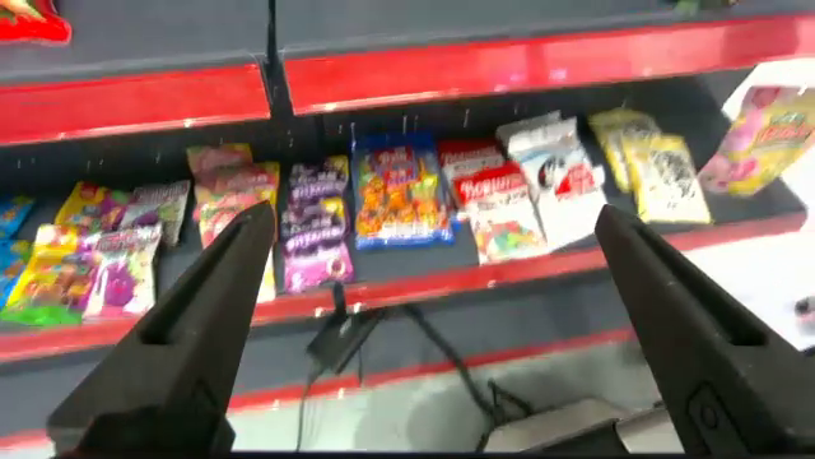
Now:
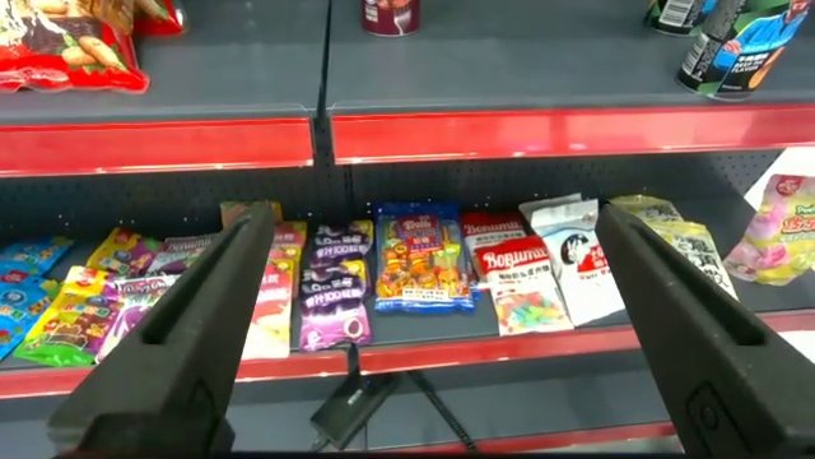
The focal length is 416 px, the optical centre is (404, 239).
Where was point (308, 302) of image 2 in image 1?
[289, 245]
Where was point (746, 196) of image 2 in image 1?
[724, 108]
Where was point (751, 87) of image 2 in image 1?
[731, 2]
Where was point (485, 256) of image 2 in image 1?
[463, 186]
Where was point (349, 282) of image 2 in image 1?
[328, 222]
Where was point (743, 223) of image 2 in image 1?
[718, 135]
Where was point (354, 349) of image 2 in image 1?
[339, 288]
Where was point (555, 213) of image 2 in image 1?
[533, 136]
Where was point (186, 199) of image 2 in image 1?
[148, 146]
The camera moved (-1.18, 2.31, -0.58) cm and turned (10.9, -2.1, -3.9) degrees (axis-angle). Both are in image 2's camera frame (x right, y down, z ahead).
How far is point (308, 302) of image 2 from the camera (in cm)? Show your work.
Same point in image 1: (289, 245)
Lens distortion: small
Corrected for the turn = (289, 245) rotated by (-10.9, 2.1, 3.9) degrees = (300, 317)
Parallax in y = 317 - 302 = 15 px
Pixels from centre = 317 - 239 = 78 px
Depth = (focal length * move down - pixels from centre * move ahead) / parallax = (416 * 2.31 - 78 * (-0.58)) / 15 = (960.96 - (-45.24)) / 15 = 1006.2 / 15 = 67.1 cm
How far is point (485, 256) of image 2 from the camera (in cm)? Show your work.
Same point in image 1: (463, 186)
Lens distortion: small
Corrected for the turn = (463, 186) rotated by (-10.9, 2.1, 3.9) degrees = (479, 270)
Parallax in y = 270 - 256 = 14 px
Pixels from centre = 270 - 239 = 31 px
Depth = (focal length * move down - pixels from centre * move ahead) / parallax = (416 * 2.31 - 31 * (-0.58)) / 14 = (960.96 - (-17.98)) / 14 = 978.94 / 14 = 69.9 cm
